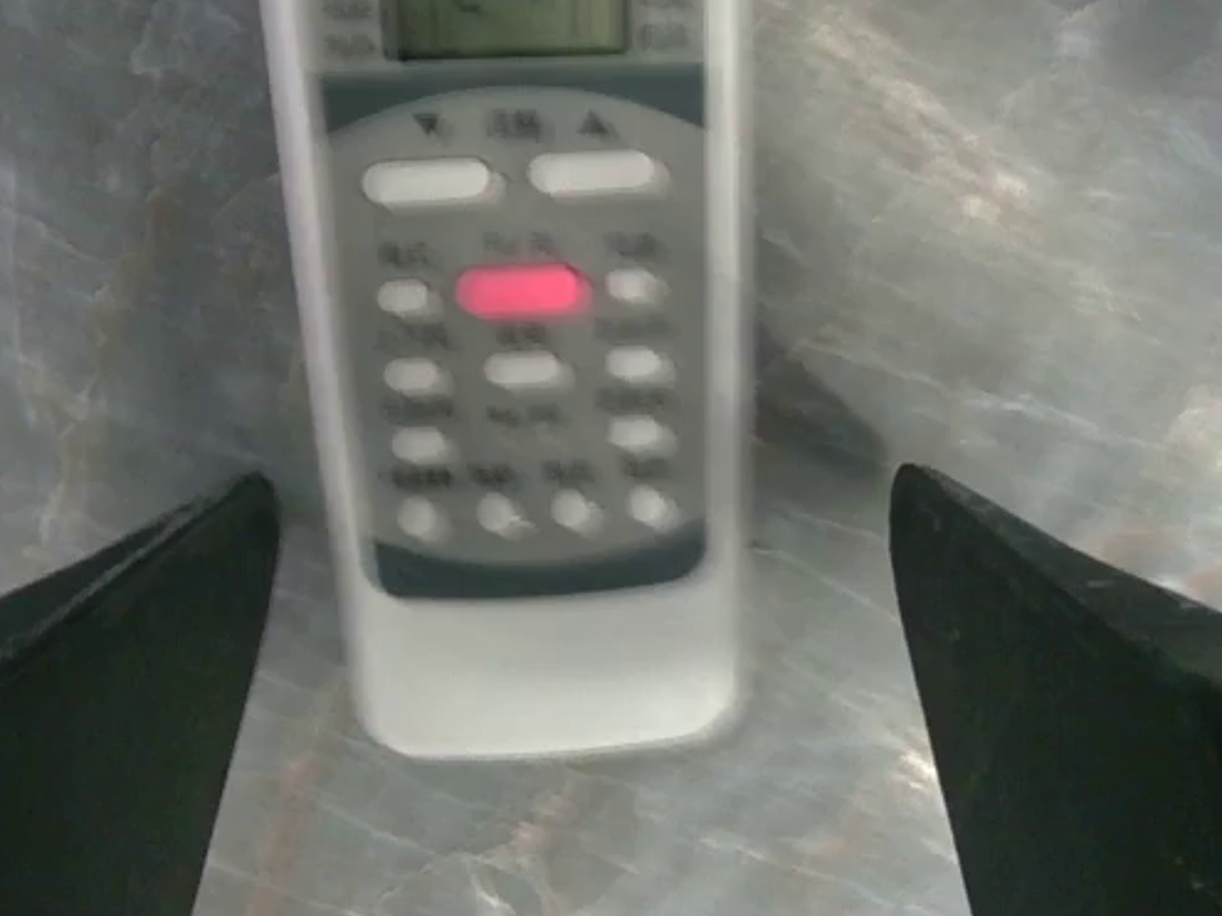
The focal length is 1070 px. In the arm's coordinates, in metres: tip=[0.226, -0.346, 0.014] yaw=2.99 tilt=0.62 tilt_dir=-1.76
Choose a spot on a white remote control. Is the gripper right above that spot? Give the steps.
White remote control: at (517, 262)
Where the gripper would land: (578, 497)
Offset right in the picture ≈ -0.007 m
Offset up in the picture ≈ 0.036 m
Picture right, in the arm's axes = (cos(yaw), sin(yaw)) = (cos(2.99), sin(2.99)) = (-0.989, 0.151)
Picture up, in the arm's axes = (-sin(yaw), cos(yaw)) = (-0.151, -0.989)
Move = offset right * picture right + offset up * picture up = -0.007 * (-0.989, 0.151) + 0.036 * (-0.151, -0.989) = (0.001, -0.037) m
Goal = tip + move = (0.226, -0.346) + (0.001, -0.037) = (0.227, -0.383) m
Distance to move = sqrt(0.001^2 + (-0.037)^2) = 0.037 m
Lined up (within 0.02 m)? 0.037 >= 0.02, so no
